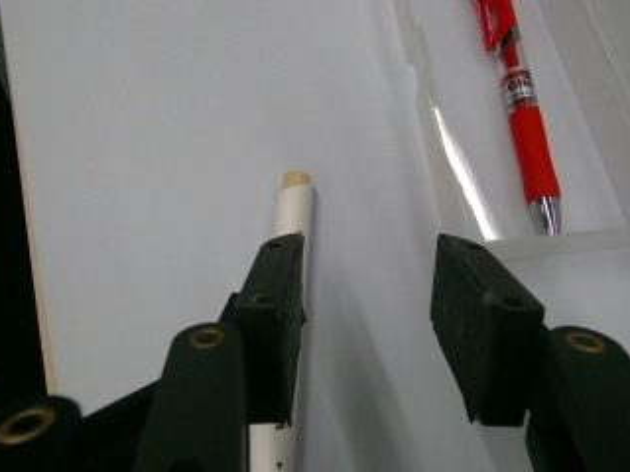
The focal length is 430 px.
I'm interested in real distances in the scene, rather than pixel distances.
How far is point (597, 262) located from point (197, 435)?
151mm

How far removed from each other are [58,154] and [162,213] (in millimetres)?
55

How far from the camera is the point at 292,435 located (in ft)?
0.419

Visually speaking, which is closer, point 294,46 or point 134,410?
point 134,410

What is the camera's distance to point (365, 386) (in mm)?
138

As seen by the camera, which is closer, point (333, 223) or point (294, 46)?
point (333, 223)

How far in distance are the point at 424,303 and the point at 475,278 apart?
7.2cm

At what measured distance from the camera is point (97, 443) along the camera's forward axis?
0.192 feet

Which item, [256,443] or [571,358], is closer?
[571,358]

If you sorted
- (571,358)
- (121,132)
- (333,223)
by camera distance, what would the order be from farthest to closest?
(121,132)
(333,223)
(571,358)

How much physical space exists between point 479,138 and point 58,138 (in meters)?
0.174

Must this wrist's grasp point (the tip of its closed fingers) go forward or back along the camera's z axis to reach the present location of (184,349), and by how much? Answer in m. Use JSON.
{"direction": "back", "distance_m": 0.046}

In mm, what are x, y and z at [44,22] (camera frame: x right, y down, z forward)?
(-130, -102, 207)

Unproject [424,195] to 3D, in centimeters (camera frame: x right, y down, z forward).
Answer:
(4.2, -1.5, 16.2)

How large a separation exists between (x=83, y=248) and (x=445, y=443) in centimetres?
14.4

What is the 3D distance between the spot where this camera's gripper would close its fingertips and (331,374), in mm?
49

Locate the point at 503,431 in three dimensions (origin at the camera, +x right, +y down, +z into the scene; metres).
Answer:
(0.059, 0.061, 0.131)

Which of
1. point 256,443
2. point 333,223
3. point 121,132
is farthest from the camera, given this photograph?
point 121,132

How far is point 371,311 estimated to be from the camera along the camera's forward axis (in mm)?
147

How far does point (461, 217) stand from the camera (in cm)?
15.8

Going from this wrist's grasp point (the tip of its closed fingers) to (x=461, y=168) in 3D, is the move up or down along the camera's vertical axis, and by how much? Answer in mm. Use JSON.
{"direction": "up", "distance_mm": 33}

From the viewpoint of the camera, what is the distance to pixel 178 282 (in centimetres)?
15.5

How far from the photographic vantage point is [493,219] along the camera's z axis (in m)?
0.157

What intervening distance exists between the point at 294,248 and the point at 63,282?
10.8 cm

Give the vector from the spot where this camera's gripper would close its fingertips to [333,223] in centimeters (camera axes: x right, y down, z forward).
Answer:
(-0.5, -1.1, 4.8)

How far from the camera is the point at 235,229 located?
16.2 cm

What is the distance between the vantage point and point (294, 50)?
19.3 centimetres
